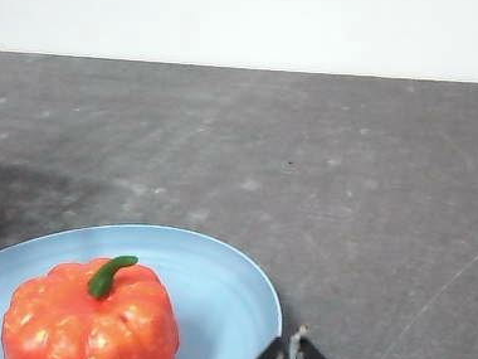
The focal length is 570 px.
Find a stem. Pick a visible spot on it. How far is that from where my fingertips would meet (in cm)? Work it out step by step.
Where the fingertips would meet: at (290, 351), depth ~ 13.4 cm
Stem: at (100, 284), depth ~ 25.6 cm
Forward = object depth - fingertip depth = 25.6 - 13.4 = 12.2 cm
Right of the fingertips ~ -8.6 cm
Down from the fingertips ~ -0.7 cm
Straight-line distance = sqrt(forward**2 + right**2 + down**2) = sqrt(12.2**2 + (-8.6)**2 + (-0.7)**2) = 14.9 cm
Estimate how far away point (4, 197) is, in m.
0.46
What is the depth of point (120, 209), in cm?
44.1
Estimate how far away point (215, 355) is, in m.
0.30
